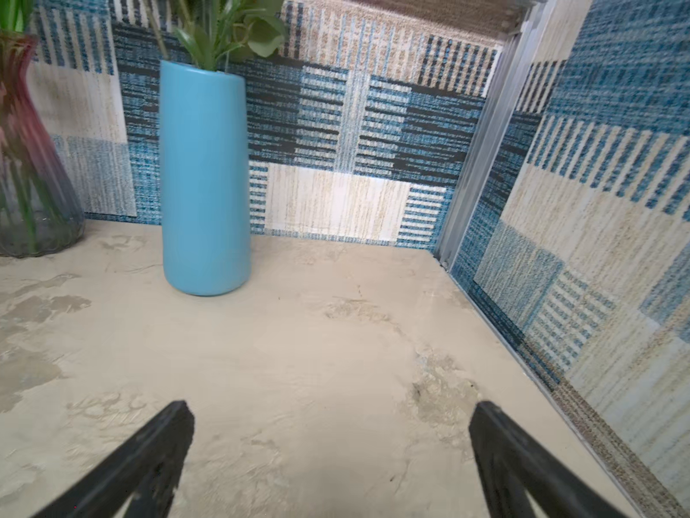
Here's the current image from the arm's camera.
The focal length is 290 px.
For the blue vase at (x=205, y=169), what's the left/right correction for the gripper, in cm? No need to be exact.
Left 12 centimetres
how far do I still have to push forward to be even with the blue vase at (x=205, y=169)
Answer in cm. No need to be exact.
About 23 centimetres
In the gripper's frame of reference, is the blue vase at (x=205, y=169) up or down from the jaws' axis, and how much, in cm? No need to be exact.
Up 3 centimetres
